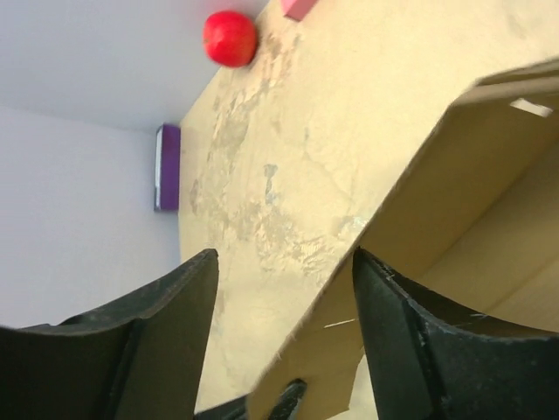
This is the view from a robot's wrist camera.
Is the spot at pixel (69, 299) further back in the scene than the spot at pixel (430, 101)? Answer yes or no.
Yes.
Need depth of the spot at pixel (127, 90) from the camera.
0.643 metres from the camera.
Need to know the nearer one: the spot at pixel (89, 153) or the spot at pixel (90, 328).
Pretty sure it's the spot at pixel (90, 328).
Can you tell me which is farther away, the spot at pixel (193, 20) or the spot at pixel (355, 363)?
The spot at pixel (193, 20) is the more distant one.
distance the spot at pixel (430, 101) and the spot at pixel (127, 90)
My estimate is 0.569 metres.
